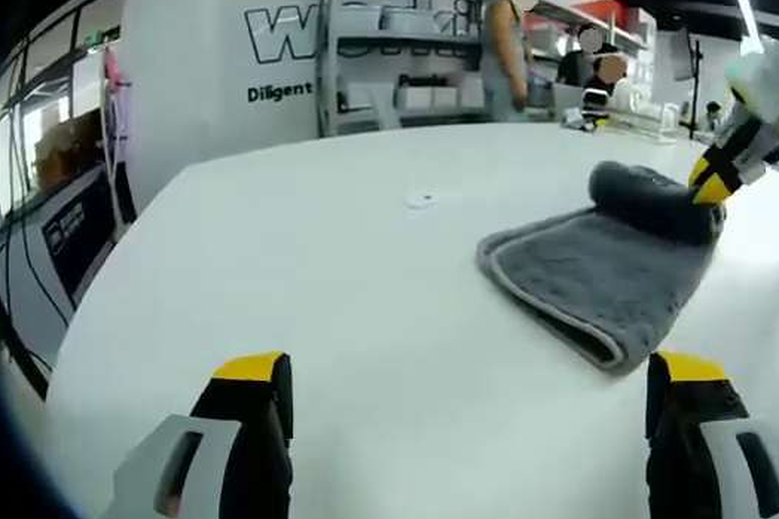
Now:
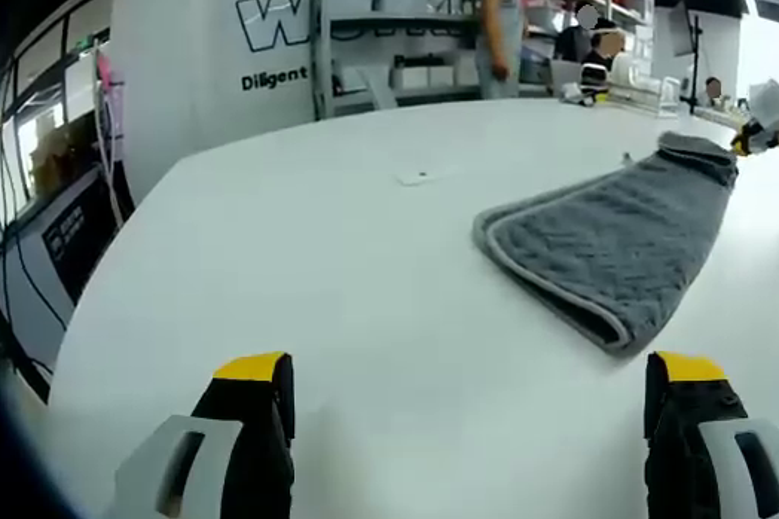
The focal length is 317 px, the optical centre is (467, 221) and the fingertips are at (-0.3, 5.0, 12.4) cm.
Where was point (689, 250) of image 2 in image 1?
[682, 276]
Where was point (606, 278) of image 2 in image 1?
[603, 302]
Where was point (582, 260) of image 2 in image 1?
[580, 285]
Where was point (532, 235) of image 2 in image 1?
[534, 260]
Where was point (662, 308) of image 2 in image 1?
[655, 330]
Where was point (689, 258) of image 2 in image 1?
[682, 283]
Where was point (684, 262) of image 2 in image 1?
[678, 287]
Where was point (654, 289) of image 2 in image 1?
[649, 312]
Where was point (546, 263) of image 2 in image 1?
[546, 287]
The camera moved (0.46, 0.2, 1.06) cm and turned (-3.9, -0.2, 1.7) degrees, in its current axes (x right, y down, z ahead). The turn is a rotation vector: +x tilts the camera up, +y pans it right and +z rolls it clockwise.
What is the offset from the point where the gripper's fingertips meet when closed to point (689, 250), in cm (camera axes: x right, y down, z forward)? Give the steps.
In image 1: (682, 276)
Lens distortion: too large to triangulate
Estimated depth ≈ 23.2 cm
Right of the camera ≈ 19.8 cm
Down from the camera ≈ 2.6 cm
From the fingertips = (right, down, depth) − fingertips = (19.8, 2.6, 23.2) − (-0.3, 5.0, 12.4) = (20.1, -2.4, 10.8) cm
If I closed now, would that point be between the fingertips? no
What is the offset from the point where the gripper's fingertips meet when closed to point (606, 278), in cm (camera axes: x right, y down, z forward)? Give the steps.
In image 1: (603, 302)
Lens distortion: small
Corrected for the turn = (603, 302) rotated by (3.9, 0.2, -1.7) degrees = (604, 275)
Parallax in y = 275 − 278 = -3 px, too small to triangulate
Estimated depth ≈ 20.2 cm
Right of the camera ≈ 9.6 cm
Down from the camera ≈ 4.0 cm
From the fingertips = (right, down, depth) − fingertips = (9.6, 4.0, 20.2) − (-0.3, 5.0, 12.4) = (9.9, -1.0, 7.8) cm
If I closed now, would that point be between the fingertips? no
